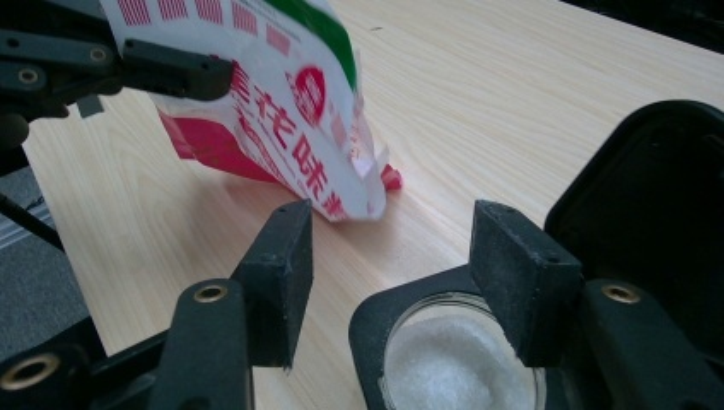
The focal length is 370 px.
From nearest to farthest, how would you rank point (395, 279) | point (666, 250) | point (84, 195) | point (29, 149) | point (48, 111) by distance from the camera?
1. point (666, 250)
2. point (48, 111)
3. point (395, 279)
4. point (84, 195)
5. point (29, 149)

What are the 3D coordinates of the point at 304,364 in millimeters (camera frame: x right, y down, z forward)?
(-33, 92, 214)

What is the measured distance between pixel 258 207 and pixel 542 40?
368 mm

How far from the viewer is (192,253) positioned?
0.866ft

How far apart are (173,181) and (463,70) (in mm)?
301

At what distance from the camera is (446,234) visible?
0.26m

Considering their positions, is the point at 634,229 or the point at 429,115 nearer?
the point at 634,229

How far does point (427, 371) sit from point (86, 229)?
274 millimetres

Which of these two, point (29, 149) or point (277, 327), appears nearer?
point (277, 327)

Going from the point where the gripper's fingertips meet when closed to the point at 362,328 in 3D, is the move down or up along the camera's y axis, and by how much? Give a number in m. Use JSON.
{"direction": "down", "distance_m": 0.041}

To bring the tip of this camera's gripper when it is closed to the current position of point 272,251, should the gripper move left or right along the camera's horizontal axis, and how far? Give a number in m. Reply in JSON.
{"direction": "left", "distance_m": 0.027}

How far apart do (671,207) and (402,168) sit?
211 mm

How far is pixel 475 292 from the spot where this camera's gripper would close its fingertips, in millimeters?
60

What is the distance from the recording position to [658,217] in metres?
0.11

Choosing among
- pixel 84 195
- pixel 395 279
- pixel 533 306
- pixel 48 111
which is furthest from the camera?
pixel 84 195

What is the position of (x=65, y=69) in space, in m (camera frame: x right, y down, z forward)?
(-0.111, -0.051, 0.139)

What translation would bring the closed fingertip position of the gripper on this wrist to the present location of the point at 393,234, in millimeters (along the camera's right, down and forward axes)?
(14, 15, 153)

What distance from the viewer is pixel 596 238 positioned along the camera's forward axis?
128mm

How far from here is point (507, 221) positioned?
0.285 feet

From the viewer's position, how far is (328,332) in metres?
0.23

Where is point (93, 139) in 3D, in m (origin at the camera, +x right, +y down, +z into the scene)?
(-0.251, -0.061, 0.345)

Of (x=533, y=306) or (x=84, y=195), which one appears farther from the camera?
(x=84, y=195)

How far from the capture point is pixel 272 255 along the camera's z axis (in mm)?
73

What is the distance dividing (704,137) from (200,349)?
0.12 meters

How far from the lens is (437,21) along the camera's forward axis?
0.46 m

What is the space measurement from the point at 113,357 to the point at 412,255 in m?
0.21

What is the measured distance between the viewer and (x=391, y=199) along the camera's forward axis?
0.29 metres
